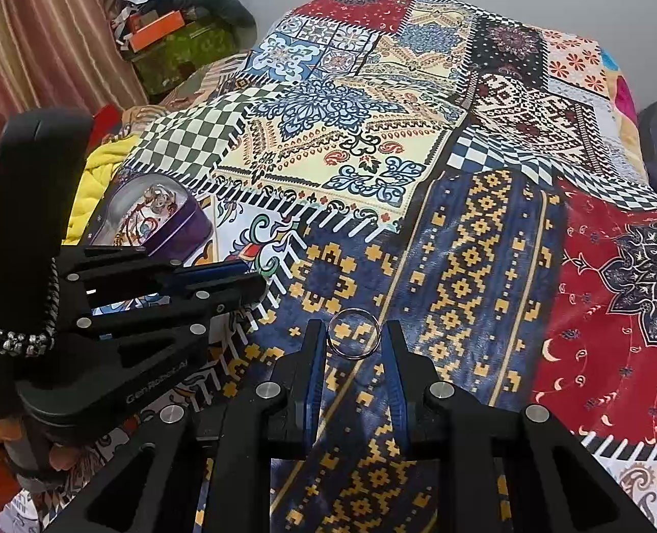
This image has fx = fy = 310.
Input: How far off is the spot at column 238, row 26 from the spot at column 341, row 40? [centimetres]
Output: Roughly 129.2 centimeters.
Input: Is there a patchwork bedspread in this image? Answer yes or no.
Output: Yes.
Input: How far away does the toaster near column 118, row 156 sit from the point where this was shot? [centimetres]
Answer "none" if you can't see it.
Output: none
